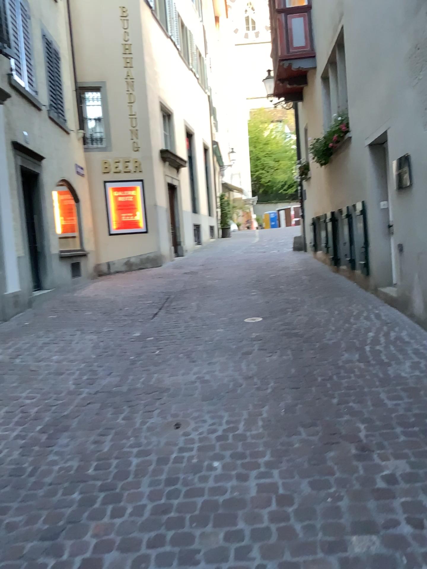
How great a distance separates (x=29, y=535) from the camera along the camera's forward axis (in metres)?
2.04

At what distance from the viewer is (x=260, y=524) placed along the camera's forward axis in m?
1.93

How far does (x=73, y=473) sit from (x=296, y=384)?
1647 millimetres

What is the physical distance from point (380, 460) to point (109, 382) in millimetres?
2235

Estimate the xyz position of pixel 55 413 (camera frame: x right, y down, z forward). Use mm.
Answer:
(-1090, 939, 3277)

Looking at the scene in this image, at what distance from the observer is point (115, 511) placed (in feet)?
6.98

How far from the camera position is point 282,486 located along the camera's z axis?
2170 mm

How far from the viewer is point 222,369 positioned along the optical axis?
12.9 feet

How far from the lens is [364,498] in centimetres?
204

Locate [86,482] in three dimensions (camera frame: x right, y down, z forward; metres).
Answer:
(-0.64, 1.04, 2.39)

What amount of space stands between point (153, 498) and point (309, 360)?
205cm

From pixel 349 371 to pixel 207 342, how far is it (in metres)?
1.61

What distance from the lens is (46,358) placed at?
14.7 feet

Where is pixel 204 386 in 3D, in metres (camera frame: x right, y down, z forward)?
(-0.06, 0.82, 3.56)

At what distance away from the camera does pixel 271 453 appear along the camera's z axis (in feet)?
8.13

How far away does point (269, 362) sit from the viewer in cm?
397

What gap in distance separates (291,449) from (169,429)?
2.59 ft
